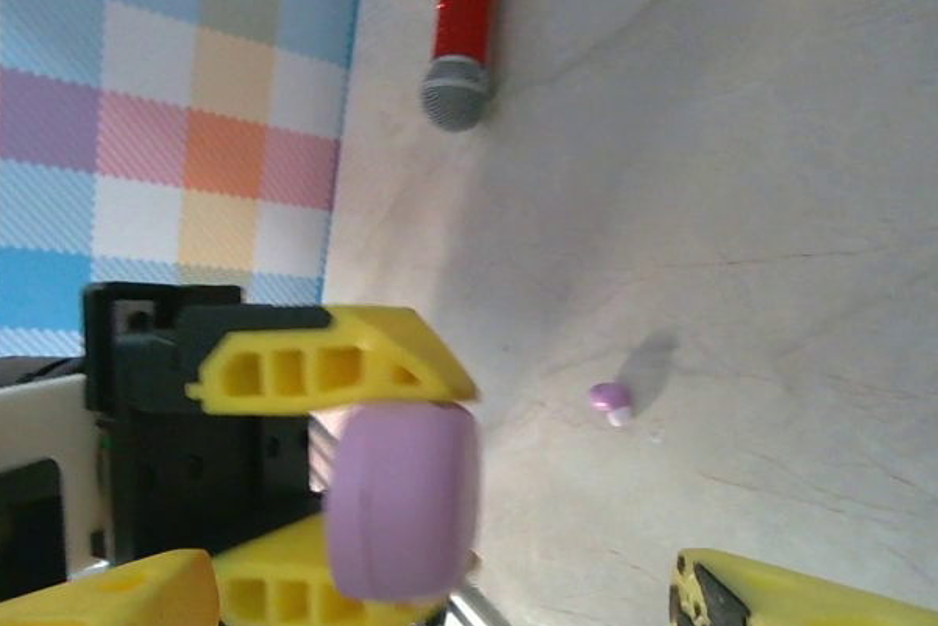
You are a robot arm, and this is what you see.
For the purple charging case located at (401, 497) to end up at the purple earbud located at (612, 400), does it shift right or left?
right
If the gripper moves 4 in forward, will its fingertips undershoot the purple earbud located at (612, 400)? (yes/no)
yes
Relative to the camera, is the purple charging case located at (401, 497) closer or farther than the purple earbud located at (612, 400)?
closer
